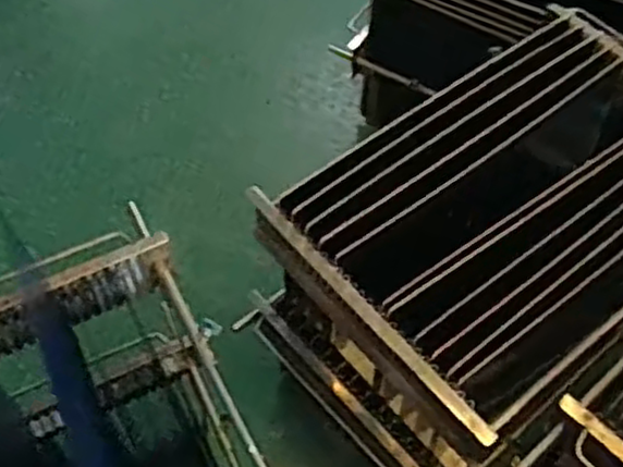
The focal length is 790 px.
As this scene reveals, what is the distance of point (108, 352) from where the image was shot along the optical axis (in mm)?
1050

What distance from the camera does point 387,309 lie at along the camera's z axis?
87.2 centimetres

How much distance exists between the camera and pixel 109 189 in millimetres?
1702

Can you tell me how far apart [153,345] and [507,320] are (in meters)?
0.516

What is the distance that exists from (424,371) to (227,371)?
2.132 ft

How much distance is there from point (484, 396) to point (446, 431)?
0.267 m

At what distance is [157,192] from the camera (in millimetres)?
1662

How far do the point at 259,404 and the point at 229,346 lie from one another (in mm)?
119

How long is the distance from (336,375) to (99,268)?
379mm

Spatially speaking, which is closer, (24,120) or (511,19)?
(511,19)

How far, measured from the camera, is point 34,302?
36.46 inches

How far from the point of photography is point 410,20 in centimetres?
156.3

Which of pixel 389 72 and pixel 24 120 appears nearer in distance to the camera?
pixel 389 72

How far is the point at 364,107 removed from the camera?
1759mm

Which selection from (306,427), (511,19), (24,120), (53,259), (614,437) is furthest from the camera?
(24,120)

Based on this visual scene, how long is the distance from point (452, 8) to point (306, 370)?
0.820m

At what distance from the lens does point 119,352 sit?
1067 millimetres

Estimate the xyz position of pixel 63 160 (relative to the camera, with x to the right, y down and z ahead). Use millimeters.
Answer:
(-543, -161, 1758)

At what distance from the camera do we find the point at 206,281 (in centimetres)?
158.0

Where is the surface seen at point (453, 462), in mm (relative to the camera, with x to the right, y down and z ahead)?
(185, 298, 1025)

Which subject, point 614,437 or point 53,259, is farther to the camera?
point 53,259

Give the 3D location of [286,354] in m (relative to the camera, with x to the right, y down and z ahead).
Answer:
(-0.037, 0.185, 1.217)

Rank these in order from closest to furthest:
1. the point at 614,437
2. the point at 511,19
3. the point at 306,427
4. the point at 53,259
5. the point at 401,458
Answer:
the point at 614,437 → the point at 53,259 → the point at 401,458 → the point at 306,427 → the point at 511,19
